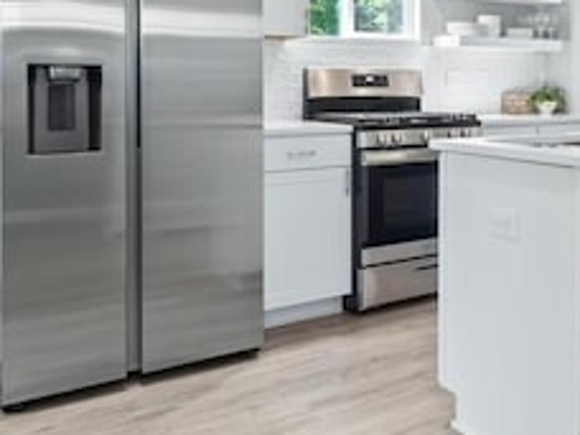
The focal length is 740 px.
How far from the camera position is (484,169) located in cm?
225

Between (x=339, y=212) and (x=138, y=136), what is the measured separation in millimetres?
1117

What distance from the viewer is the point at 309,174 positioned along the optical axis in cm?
372

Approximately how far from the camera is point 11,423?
3.03 metres

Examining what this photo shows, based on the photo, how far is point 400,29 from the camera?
462 cm

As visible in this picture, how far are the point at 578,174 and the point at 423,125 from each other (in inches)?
81.2

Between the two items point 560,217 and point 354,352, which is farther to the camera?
point 354,352

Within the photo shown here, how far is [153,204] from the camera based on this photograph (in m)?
3.20

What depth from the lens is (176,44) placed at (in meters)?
3.15

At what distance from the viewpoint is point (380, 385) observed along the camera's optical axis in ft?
9.90

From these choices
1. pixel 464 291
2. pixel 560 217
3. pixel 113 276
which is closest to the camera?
pixel 560 217

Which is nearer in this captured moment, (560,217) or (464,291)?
(560,217)

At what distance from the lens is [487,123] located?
420 centimetres

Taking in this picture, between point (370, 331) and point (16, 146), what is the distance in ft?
5.68

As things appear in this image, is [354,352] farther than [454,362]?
Yes

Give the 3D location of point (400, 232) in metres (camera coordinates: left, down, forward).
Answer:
(-0.60, 0.08, 3.92)

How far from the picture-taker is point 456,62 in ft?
15.8

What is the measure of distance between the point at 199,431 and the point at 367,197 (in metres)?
1.47

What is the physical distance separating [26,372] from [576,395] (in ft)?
6.63

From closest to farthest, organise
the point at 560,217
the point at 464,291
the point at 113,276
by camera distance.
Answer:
the point at 560,217
the point at 464,291
the point at 113,276

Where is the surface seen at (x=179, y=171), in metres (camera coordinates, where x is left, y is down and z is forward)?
(0.42, -0.20, 3.22)

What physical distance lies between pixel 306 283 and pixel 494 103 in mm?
2113

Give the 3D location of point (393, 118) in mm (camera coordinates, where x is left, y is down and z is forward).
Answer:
(-564, -533, 3922)
